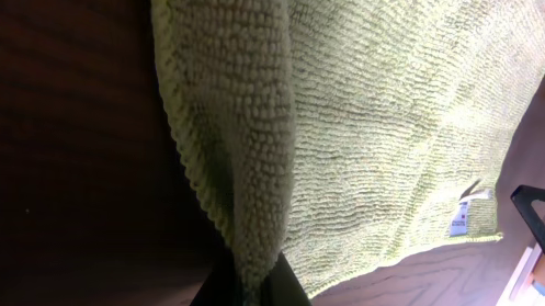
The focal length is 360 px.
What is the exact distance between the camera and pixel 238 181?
0.257ft

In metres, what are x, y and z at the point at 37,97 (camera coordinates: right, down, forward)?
(-0.036, -0.009, 0.052)

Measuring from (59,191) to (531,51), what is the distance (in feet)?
0.83

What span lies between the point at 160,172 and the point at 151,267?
2.4cm

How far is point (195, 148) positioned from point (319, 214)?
62 mm

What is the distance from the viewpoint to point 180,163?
0.253 feet

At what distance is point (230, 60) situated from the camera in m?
0.07

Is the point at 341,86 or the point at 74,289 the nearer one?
the point at 74,289

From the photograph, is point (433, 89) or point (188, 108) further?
point (433, 89)

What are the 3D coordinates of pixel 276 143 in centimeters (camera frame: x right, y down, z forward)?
(0.1, -0.2, 7.8)

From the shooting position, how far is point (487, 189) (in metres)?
0.27

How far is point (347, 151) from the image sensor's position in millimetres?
121

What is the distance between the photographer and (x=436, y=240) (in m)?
0.23

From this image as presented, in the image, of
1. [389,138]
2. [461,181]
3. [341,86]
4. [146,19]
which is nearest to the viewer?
[146,19]

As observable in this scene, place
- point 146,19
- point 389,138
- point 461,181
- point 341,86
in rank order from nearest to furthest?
point 146,19 < point 341,86 < point 389,138 < point 461,181

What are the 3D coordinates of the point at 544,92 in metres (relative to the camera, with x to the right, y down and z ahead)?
(0.237, -0.053, 0.322)

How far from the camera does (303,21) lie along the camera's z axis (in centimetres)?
8.5

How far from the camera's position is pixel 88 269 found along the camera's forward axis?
7.1 centimetres

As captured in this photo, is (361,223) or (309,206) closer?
(309,206)

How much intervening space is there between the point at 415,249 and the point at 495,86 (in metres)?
0.10

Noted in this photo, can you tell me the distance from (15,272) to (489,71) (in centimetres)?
20.7

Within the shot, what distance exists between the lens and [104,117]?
61 millimetres

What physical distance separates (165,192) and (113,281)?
0.074 ft
